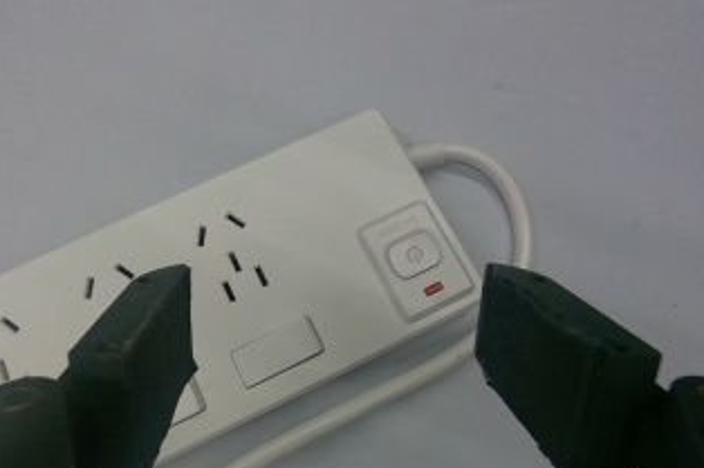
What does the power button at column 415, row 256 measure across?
1.8 cm
